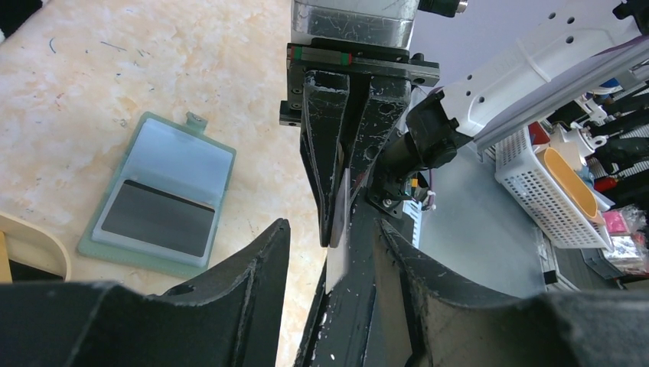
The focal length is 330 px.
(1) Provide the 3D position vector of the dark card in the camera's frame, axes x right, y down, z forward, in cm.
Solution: (-15.5, 3.2, 29.8)
